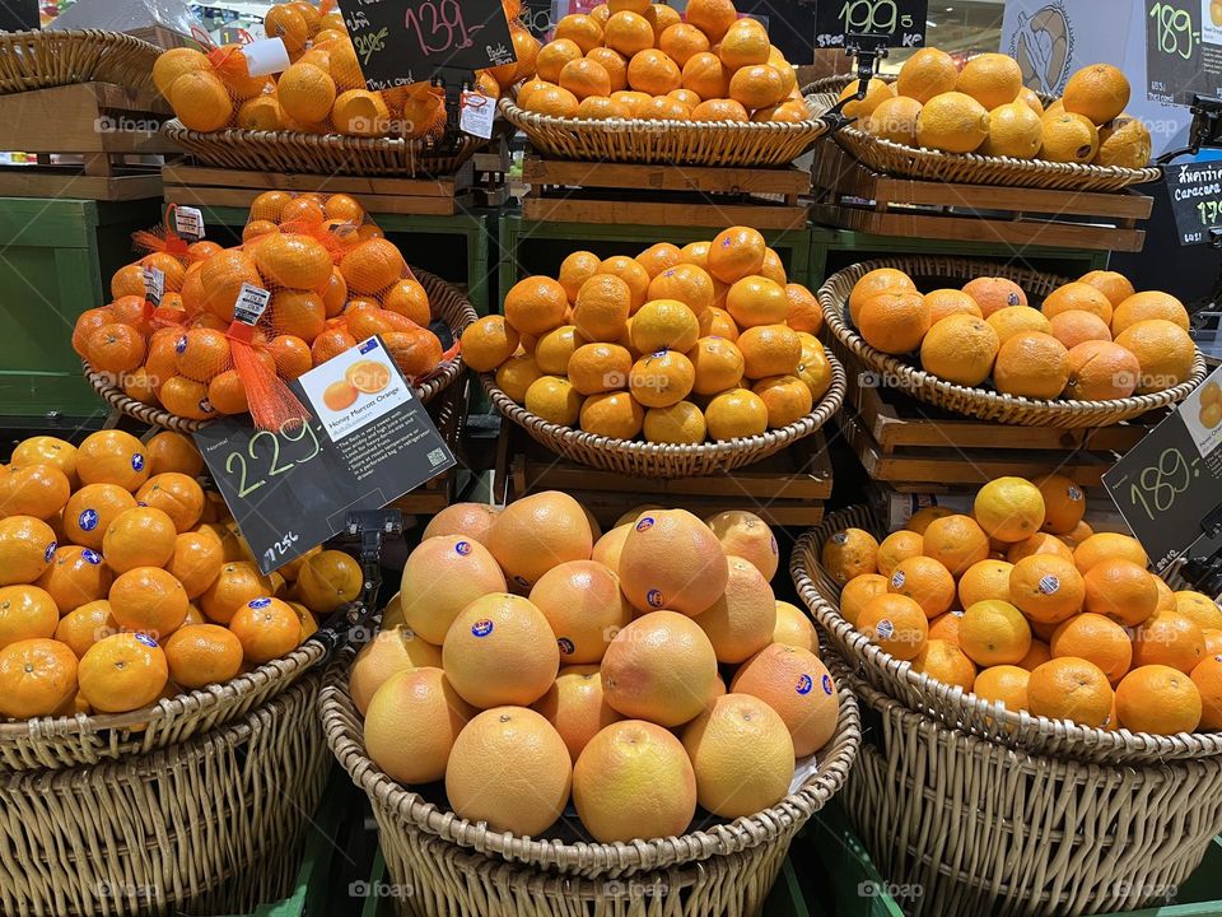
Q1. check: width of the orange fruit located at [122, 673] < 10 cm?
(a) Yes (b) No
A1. (a)

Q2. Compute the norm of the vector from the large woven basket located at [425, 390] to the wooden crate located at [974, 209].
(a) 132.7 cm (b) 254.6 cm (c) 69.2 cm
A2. (c)

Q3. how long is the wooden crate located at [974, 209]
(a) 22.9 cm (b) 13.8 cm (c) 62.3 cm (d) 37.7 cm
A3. (d)

